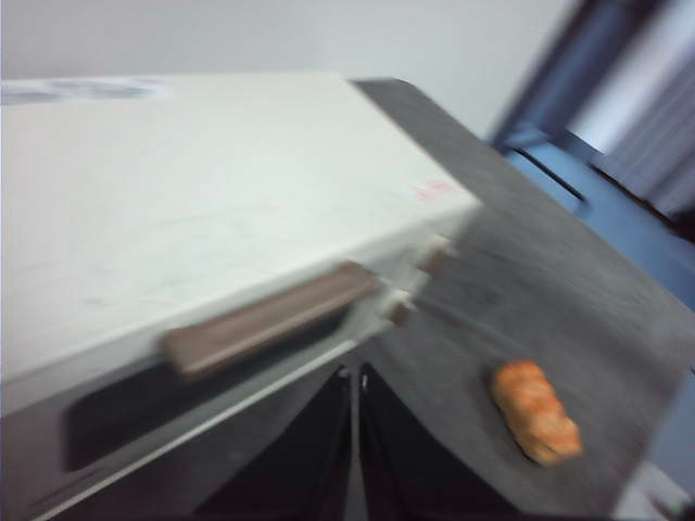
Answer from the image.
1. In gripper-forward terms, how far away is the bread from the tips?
311 millimetres
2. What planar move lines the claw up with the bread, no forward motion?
right: 181 millimetres / down: 245 millimetres
